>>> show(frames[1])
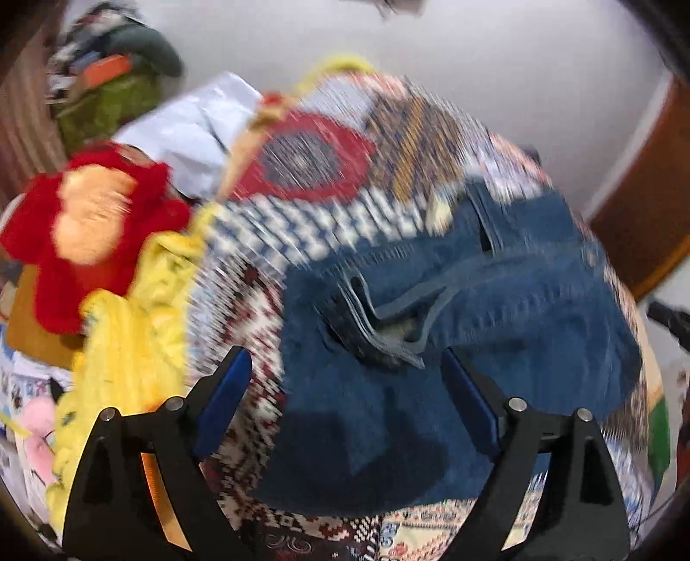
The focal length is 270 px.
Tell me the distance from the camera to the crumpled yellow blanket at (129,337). approx. 158 millimetres
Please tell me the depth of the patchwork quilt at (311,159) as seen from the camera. approx. 346 millimetres
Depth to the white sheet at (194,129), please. approx. 453 millimetres
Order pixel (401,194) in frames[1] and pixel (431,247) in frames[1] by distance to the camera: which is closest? pixel (431,247) in frames[1]
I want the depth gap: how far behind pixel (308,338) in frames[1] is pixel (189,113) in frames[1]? approx. 280 millimetres
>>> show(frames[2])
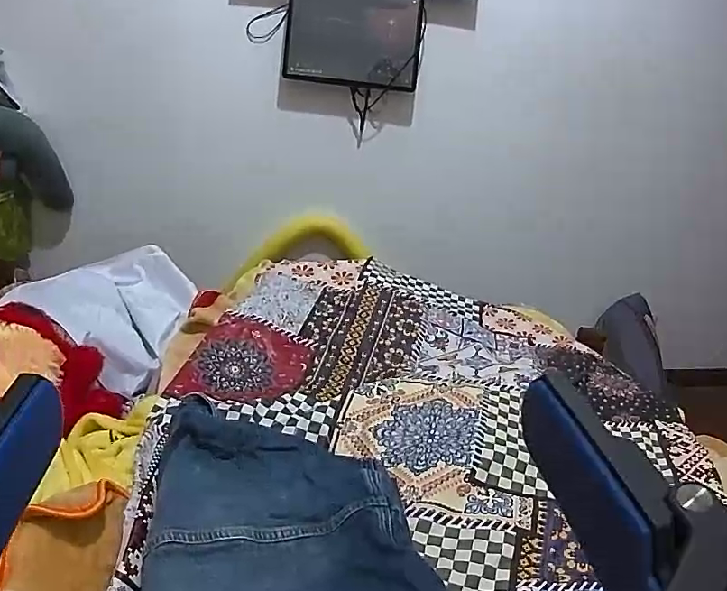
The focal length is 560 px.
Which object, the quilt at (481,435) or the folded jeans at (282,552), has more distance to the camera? the quilt
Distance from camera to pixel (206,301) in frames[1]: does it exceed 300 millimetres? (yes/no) no
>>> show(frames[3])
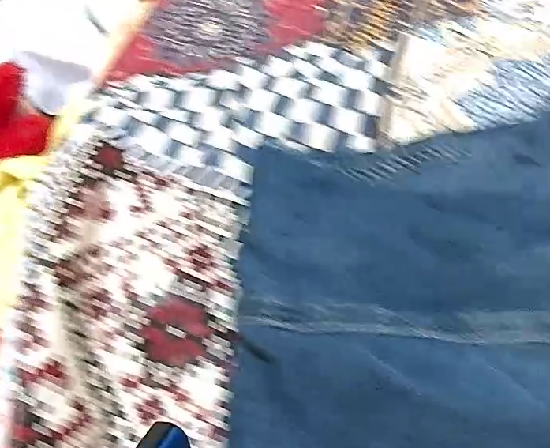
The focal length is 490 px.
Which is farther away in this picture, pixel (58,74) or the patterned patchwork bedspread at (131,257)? pixel (58,74)
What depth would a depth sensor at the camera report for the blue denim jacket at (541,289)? approx. 196 millimetres
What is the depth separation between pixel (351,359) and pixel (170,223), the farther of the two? approx. 71 millimetres
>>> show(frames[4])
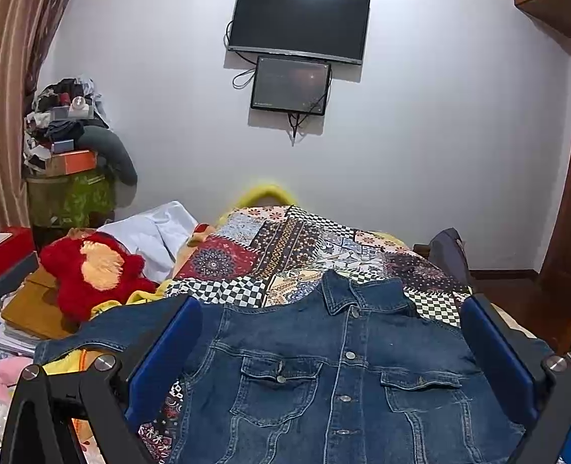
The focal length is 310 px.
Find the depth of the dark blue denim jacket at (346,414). approx. 355 millimetres
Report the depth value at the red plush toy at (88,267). approx. 637 millimetres
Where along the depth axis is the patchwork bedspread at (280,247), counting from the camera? approx. 910 millimetres
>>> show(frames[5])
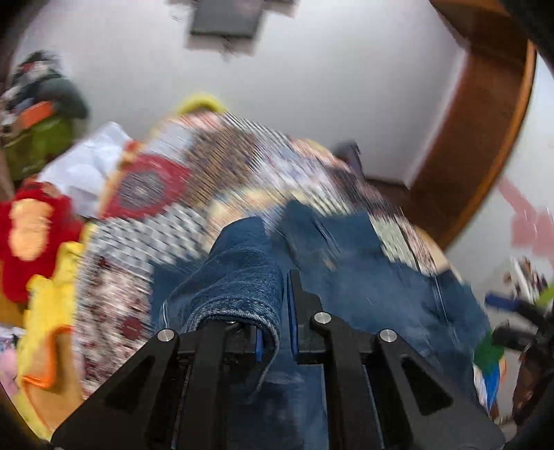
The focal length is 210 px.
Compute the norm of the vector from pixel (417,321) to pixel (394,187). approx. 2119 millimetres
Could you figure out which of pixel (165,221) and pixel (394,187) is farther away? pixel (394,187)
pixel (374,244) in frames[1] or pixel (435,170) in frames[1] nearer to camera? pixel (374,244) in frames[1]
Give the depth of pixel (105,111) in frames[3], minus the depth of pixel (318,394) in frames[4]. -136 millimetres
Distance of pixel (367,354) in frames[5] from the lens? approx. 62 millimetres
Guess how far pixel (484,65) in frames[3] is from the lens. approx. 307 millimetres
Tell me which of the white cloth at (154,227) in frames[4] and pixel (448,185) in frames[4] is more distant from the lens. pixel (448,185) in frames[4]
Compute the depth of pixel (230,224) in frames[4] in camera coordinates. approx. 958 millimetres
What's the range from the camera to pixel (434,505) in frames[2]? approx. 549 millimetres
